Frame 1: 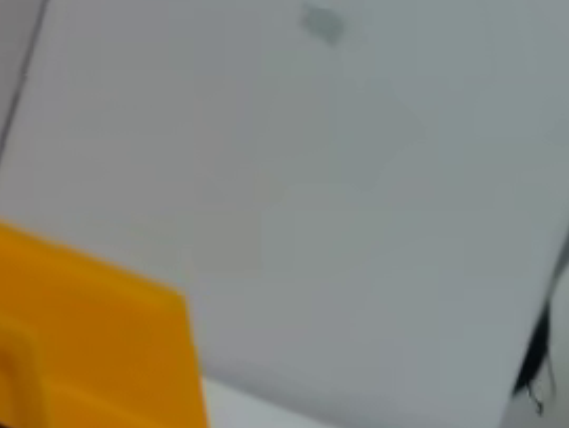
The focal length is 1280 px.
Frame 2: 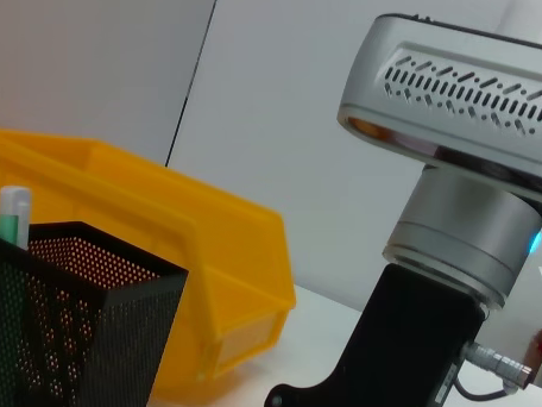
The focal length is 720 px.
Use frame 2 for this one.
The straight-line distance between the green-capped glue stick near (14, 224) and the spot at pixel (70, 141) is 26 cm.
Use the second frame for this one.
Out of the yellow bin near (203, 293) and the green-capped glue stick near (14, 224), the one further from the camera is the yellow bin.
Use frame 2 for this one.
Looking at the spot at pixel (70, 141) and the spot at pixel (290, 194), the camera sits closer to the spot at pixel (70, 141).
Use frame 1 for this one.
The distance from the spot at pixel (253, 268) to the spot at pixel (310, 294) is 4 cm.
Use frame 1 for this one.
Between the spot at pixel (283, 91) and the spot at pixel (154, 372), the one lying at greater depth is the spot at pixel (283, 91).
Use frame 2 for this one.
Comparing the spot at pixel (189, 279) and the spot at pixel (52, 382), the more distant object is the spot at pixel (189, 279).
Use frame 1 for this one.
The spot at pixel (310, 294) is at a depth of 90 cm.
